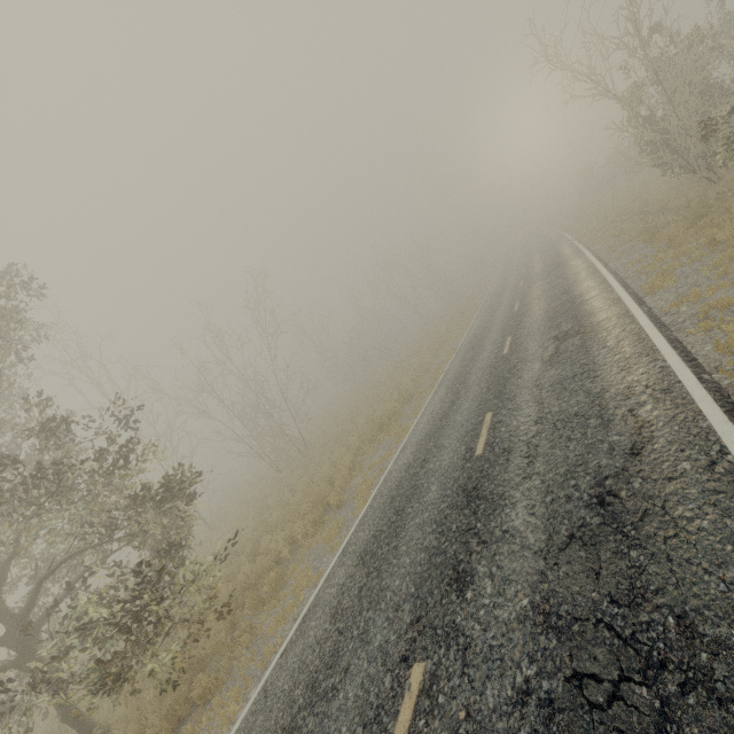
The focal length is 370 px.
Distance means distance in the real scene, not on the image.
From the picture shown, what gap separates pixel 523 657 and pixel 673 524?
78.3 inches

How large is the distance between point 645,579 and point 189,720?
8430mm

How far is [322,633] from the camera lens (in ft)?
19.9

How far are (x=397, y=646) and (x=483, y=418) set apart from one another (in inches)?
216

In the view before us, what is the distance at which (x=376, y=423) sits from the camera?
1591 cm

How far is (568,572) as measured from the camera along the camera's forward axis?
3959 mm

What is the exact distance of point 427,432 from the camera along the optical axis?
1110cm

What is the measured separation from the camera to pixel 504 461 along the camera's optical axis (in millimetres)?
6684

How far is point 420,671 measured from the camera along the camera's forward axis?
4.12m

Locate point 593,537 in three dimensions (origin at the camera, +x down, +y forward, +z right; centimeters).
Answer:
(192, 414, 255)

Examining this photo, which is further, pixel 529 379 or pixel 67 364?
pixel 67 364

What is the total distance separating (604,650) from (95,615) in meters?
7.78

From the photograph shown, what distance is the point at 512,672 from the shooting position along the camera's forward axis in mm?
3453

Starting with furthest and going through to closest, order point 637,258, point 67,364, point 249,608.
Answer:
point 67,364, point 637,258, point 249,608

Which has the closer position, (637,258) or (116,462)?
(116,462)

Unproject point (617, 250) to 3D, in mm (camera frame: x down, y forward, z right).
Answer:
(-4815, 15180, 10365)

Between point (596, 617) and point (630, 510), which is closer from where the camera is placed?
point (596, 617)

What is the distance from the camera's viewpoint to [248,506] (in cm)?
2202

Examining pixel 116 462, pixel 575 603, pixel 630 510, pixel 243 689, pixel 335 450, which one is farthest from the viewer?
pixel 335 450

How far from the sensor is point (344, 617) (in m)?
6.00

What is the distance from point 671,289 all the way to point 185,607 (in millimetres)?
12681
